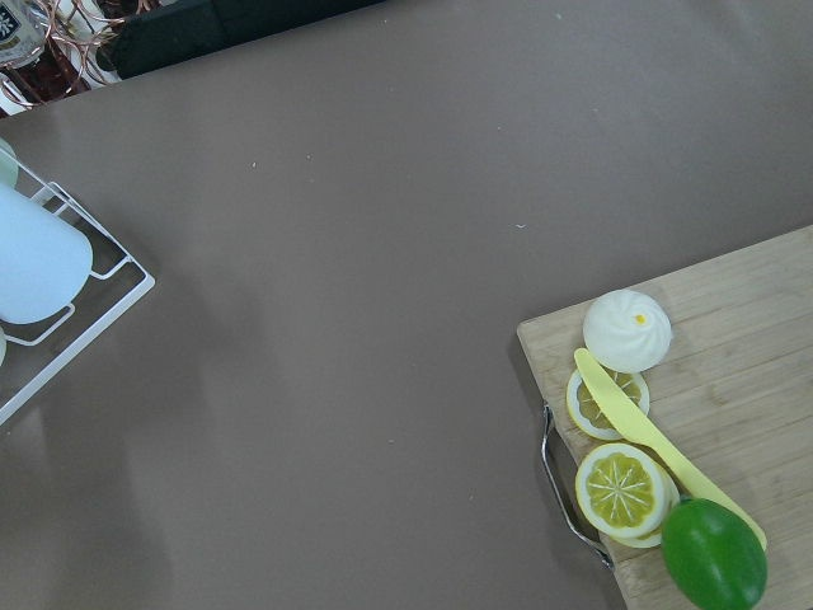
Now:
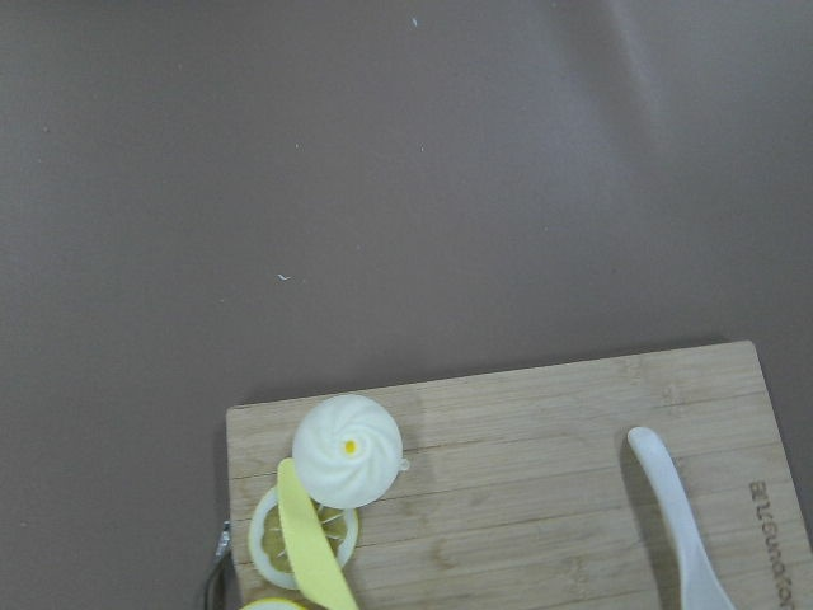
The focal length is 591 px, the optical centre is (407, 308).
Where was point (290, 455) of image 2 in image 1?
[581, 345]
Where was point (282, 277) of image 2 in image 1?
[520, 226]
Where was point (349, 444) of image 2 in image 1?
[639, 317]
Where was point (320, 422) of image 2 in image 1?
[608, 308]
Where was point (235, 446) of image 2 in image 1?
[535, 349]
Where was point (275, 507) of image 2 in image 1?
[581, 384]
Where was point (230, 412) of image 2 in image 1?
[521, 326]
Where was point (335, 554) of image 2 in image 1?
[639, 408]
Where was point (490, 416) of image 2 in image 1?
[718, 290]
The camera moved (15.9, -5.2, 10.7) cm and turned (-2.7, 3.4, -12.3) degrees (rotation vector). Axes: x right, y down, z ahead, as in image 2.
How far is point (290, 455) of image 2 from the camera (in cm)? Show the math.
Same point in image 1: (581, 345)
Lens distortion: small
Without the rotation = (581, 345) rotated by (2.7, -3.4, 12.3) degrees = (535, 349)
Disparity in x = 535 - 290 = 245 px
Pixels from centre = 535 - 407 = 128 px
Depth = (focal length * move right - pixels from centre * move ahead) / disparity = (591 * 15.9 - 128 * 10.7) / 245 = (9396.9 - 1369.6) / 245 = 8027.3 / 245 = 32.8 cm
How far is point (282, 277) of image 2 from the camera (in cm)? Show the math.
Same point in image 1: (520, 226)
Lens distortion: small
Without the rotation = (520, 226) rotated by (2.7, -3.4, 12.3) degrees = (503, 221)
Disparity in x = 503 - 282 = 221 px
Pixels from centre = 503 - 407 = 96 px
Depth = (focal length * move right - pixels from centre * move ahead) / disparity = (591 * 15.9 - 96 * 10.7) / 221 = (9396.9 - 1027.2) / 221 = 8369.7 / 221 = 37.9 cm
